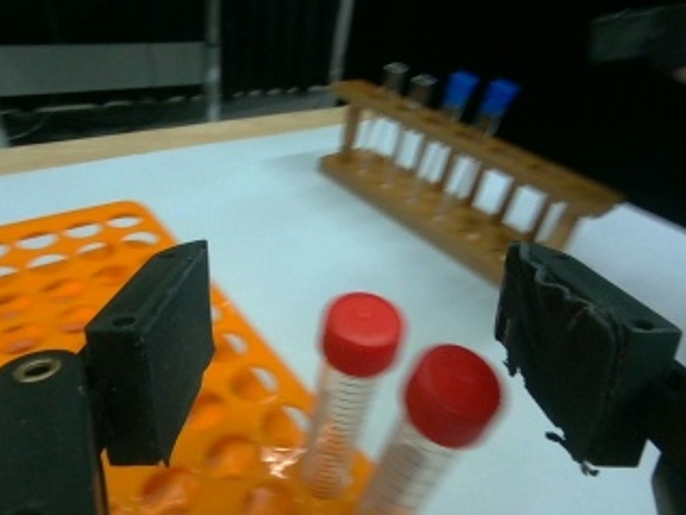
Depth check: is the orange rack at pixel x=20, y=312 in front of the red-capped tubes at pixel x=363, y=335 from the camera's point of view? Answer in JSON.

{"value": false}

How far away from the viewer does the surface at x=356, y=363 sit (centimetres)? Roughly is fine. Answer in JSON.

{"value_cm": 11}

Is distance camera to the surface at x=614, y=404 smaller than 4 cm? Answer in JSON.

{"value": false}

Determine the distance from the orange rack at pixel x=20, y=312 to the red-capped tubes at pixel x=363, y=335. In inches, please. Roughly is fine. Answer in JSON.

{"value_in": 6}

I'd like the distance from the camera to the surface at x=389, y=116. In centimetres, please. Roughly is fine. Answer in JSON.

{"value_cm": 38}

